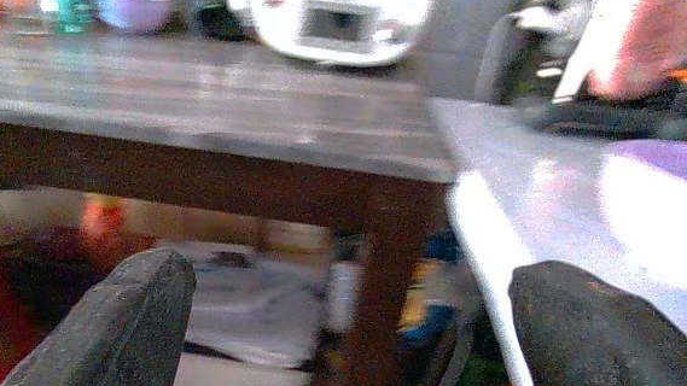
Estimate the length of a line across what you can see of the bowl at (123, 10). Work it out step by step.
Real span ≈ 11.8 cm
Endpoints: (97, 9), (170, 14)
Span in pixels = √((170 − 97)² + (14 − 9)²) = 73 px
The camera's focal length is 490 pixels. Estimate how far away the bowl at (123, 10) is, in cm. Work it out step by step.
Depth = focal length × real span ÷ span in pixels = 490 × 11.8 ÷ 73 = 79.2 cm
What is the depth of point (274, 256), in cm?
99.8
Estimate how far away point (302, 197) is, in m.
0.460
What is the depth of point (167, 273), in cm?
8.8
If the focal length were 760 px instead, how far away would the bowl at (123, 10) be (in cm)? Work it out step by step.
Depth = focal length × real span ÷ span in pixels = 760 × 11.8 ÷ 73 = 122.8 cm
